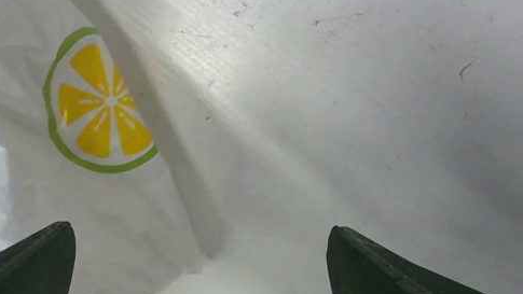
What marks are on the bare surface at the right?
It has a few small, dark, scratch-like marks scattered on it.
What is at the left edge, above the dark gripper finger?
It is a thin white sheet-like item, perhaps a napkin or bag, with a citrus slice design.
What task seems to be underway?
Possibly picking up a thin white item.
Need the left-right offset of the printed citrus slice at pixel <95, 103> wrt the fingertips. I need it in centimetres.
Around 5.2 centimeters to the left.
